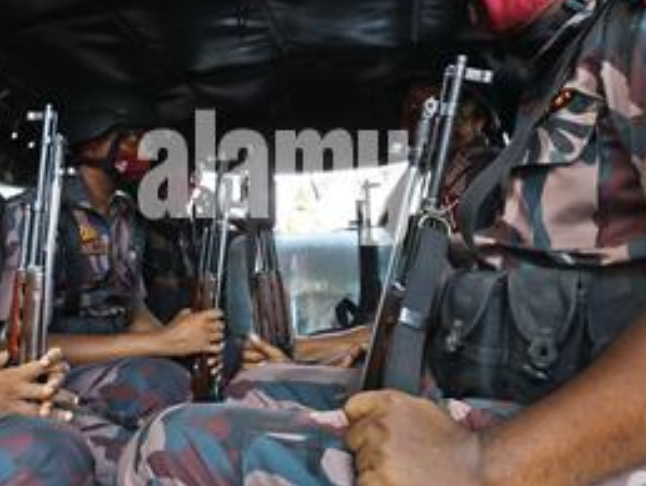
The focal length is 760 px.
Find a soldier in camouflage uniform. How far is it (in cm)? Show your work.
Position in the image: (113, 284)
Edges: (93, 88), (108, 484)
Size in the image = sqrt((108 - 93)**2 + (484 - 88)**2) = 396 px
Physical size ~ 100.1 cm
Depth = focal length * physical size / size in the image = 760 * 100.1 / 396 = 192.1 cm
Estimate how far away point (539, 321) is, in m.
0.81
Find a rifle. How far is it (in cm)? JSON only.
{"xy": [416, 286], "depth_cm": 90.2}
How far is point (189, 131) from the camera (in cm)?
215.3
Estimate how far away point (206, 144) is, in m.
2.20
